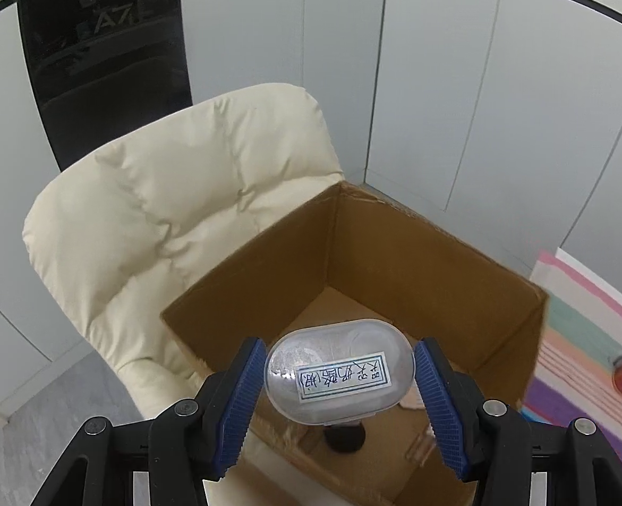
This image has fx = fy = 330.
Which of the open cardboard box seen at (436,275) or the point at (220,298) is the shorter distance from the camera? point at (220,298)
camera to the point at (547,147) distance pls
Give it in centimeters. 76.4
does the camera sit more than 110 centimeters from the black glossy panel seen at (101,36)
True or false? false
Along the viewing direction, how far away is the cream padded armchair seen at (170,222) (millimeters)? 437
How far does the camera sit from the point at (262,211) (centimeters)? 53.6
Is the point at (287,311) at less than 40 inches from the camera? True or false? true
